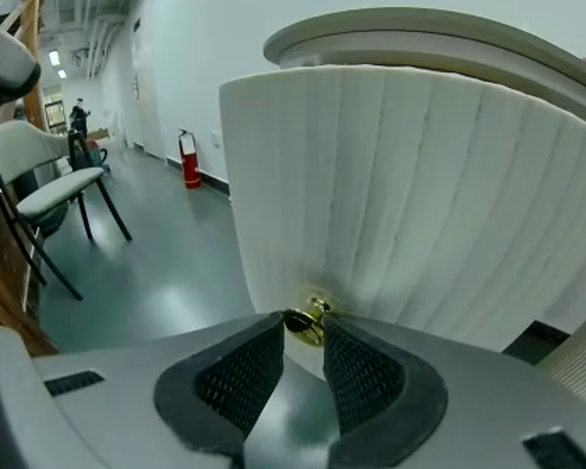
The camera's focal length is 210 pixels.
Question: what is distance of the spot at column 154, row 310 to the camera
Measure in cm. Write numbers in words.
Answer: seventy-five centimetres

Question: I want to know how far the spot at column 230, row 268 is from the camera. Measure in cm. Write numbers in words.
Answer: ninety-nine centimetres

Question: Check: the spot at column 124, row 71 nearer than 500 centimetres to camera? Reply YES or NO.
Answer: YES

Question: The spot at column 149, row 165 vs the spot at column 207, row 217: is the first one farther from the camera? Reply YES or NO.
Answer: YES

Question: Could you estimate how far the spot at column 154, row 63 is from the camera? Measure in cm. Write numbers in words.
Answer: one hundred sixty-four centimetres

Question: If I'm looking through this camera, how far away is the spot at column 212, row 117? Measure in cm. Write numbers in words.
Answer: one hundred thirty-three centimetres

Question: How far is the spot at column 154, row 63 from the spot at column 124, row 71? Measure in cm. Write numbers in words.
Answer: one hundred seventy-eight centimetres

